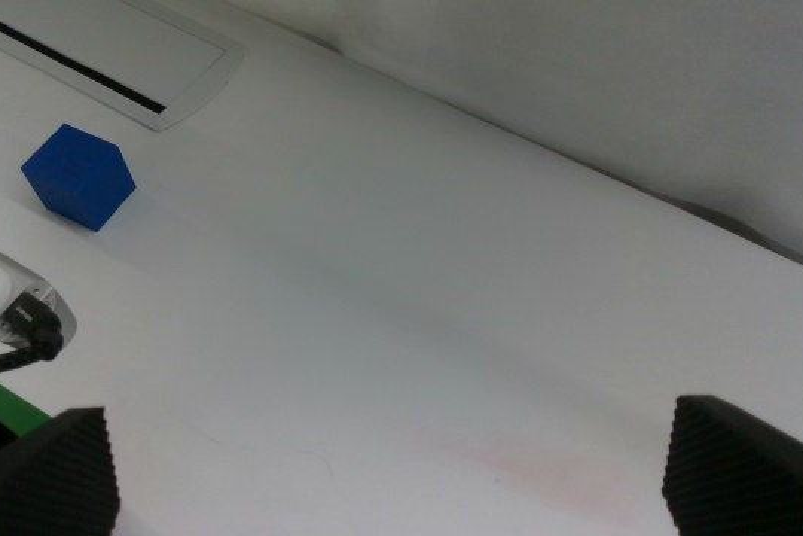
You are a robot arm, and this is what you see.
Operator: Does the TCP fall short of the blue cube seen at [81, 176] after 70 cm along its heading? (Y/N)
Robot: N
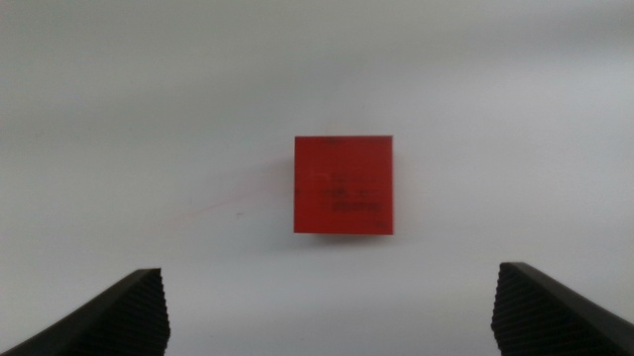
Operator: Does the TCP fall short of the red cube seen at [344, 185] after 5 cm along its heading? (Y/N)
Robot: Y
